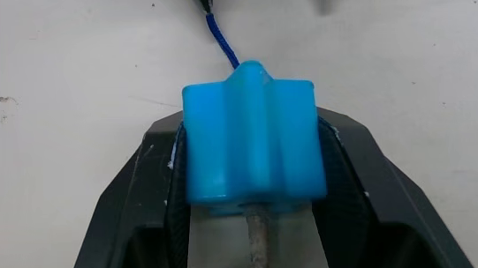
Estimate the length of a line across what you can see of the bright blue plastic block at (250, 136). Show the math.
Actual span ≈ 3.0 cm
Endpoints: (187, 140), (317, 133)
Span in the image = √((317 − 187)² + (140 − 133)²) = 130 px
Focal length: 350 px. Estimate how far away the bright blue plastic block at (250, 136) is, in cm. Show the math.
Distance from the camera = focal length × actual span ÷ span in the image = 350 × 3.0 ÷ 130 = 8.1 cm
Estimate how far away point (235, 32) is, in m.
0.119
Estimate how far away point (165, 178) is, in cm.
6.5
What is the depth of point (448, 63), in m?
0.109
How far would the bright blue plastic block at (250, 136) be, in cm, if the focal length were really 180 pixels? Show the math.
Distance from the camera = focal length × actual span ÷ span in the image = 180 × 3.0 ÷ 130 = 4.2 cm
